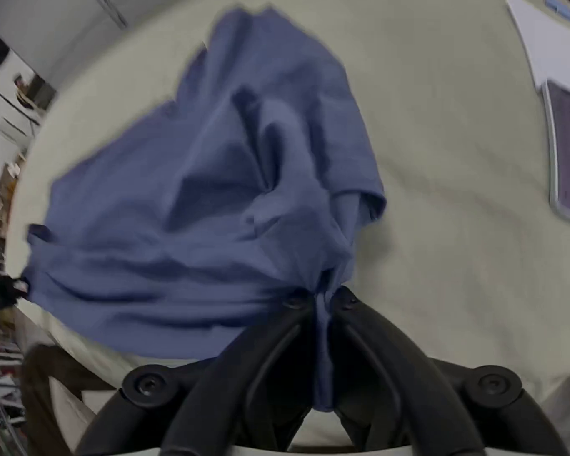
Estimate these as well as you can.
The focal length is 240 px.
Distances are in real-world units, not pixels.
Euclidean distance the spot at x=365, y=271 to the spot at x=487, y=170: 0.12 meters
depth at the spot at x=199, y=11: 0.35 meters
depth of the spot at x=448, y=106: 0.15 meters
